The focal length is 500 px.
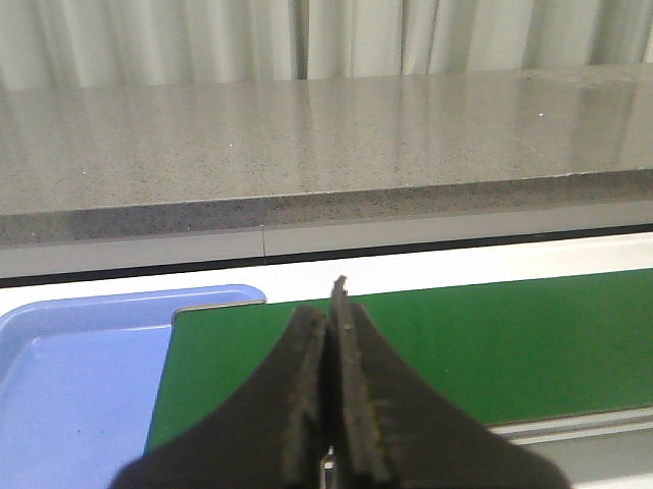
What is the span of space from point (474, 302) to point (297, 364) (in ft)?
1.223

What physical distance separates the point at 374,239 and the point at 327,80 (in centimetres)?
62.7

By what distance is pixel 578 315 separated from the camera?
1.359 feet

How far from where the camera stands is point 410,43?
115.9cm

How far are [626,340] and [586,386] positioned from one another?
0.070m

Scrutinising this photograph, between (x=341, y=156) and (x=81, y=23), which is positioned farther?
(x=81, y=23)

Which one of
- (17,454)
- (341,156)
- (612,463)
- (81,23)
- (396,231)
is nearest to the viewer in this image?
(612,463)

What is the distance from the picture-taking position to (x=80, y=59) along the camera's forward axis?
106.4 cm

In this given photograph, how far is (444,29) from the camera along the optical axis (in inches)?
45.16

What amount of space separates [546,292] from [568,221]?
258 mm

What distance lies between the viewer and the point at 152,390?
437 mm

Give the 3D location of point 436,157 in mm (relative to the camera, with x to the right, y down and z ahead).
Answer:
(150, -89, 691)

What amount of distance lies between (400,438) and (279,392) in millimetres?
20

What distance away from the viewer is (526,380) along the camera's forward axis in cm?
35.2

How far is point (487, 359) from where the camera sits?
1.216 ft

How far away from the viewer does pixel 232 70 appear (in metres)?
1.136

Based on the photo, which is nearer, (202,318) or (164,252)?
(202,318)

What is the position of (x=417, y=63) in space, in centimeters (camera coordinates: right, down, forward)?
(21.1, -37.0, 117.4)

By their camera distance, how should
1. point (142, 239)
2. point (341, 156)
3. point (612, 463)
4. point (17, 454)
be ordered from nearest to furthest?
1. point (612, 463)
2. point (17, 454)
3. point (142, 239)
4. point (341, 156)

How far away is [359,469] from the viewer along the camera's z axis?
6.7 cm

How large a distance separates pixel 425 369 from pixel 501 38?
1.046 metres

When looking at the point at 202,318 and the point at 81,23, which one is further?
the point at 81,23

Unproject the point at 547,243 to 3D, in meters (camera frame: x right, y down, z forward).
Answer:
(0.285, 0.029, 0.653)
